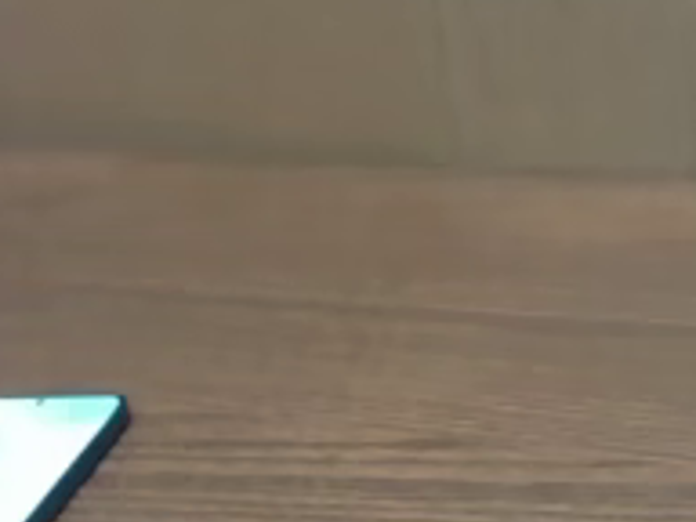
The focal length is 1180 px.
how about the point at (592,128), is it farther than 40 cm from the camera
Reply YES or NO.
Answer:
YES
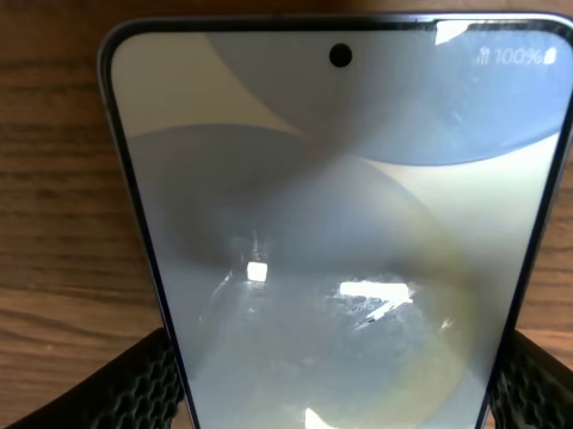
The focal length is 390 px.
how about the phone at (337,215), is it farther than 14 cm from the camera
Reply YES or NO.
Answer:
NO
